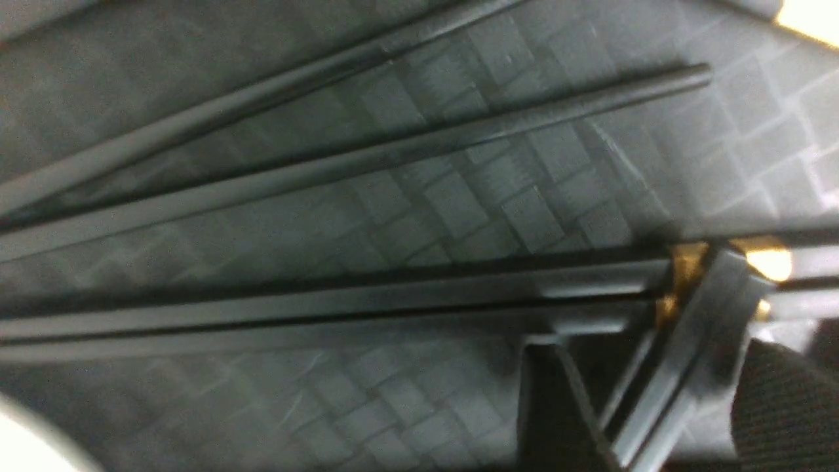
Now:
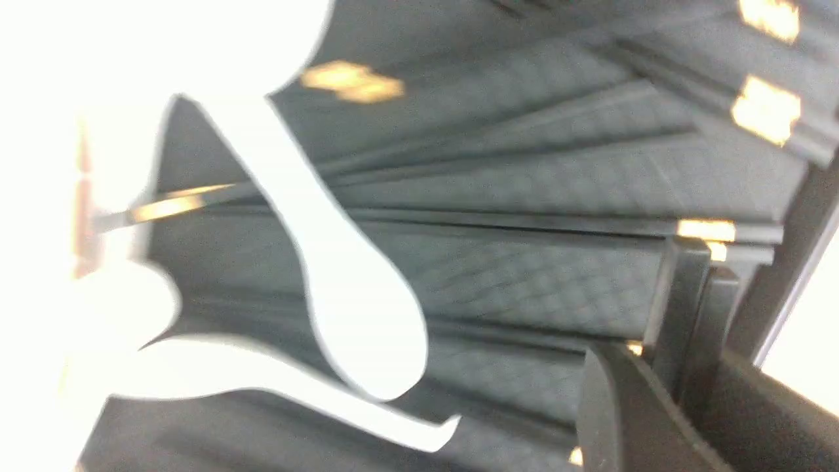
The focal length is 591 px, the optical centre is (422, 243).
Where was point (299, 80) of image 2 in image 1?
out of view
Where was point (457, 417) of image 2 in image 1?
out of view
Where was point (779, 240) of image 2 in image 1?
out of view
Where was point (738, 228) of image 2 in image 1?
[794, 255]
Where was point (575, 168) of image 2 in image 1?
[432, 171]
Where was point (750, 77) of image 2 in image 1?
out of view
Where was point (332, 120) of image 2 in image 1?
out of view
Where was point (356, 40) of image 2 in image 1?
out of view
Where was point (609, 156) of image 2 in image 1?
[503, 136]
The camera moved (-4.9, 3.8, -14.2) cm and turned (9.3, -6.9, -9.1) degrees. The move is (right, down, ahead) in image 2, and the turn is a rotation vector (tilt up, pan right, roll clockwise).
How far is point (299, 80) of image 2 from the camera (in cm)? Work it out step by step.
Match in image 1: out of view, so can't triangulate
Estimated depth ≈ 26.7 cm
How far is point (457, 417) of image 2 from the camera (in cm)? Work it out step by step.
Match in image 1: out of view, so can't triangulate
Estimated depth ≈ 29.0 cm
